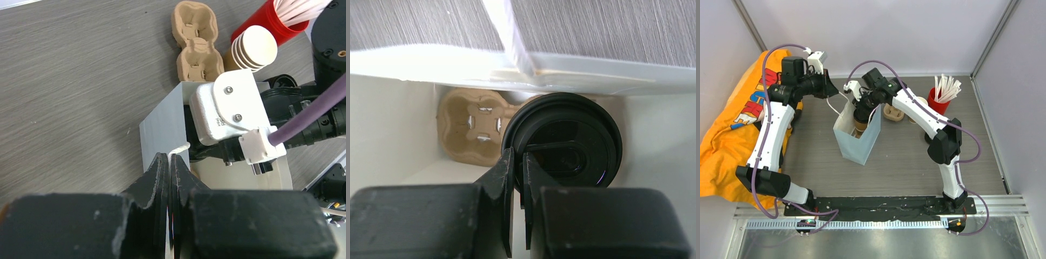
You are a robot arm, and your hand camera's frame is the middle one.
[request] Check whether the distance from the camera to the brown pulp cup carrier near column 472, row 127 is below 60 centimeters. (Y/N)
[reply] Y
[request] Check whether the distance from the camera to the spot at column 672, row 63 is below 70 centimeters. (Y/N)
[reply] Y
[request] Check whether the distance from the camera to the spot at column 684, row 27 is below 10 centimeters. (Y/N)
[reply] N
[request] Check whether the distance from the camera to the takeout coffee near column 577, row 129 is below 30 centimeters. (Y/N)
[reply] Y
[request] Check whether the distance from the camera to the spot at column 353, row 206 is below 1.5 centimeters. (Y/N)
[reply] N
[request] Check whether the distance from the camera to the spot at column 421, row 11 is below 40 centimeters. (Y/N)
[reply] Y
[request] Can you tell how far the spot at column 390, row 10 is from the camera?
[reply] 32.4 centimeters
